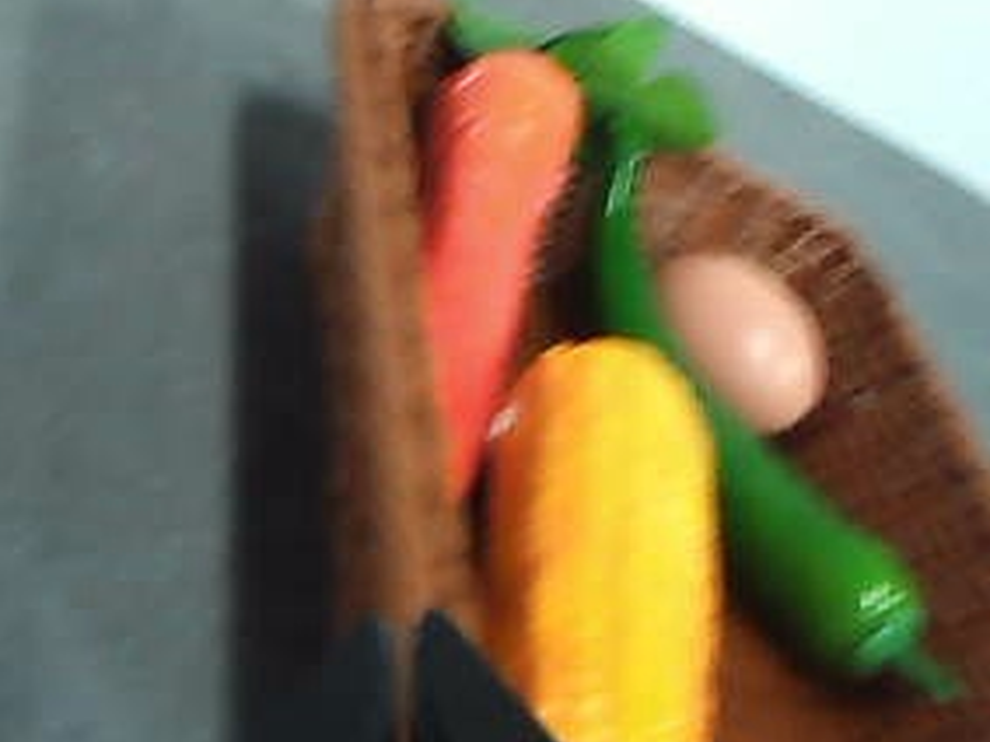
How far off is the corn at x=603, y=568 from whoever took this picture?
30.0 cm
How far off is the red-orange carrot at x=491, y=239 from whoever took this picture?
38.8 cm
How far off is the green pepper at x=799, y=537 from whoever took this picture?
38.8 cm
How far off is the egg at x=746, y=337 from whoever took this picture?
44.8 cm
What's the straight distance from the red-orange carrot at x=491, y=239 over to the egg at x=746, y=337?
10.0 cm
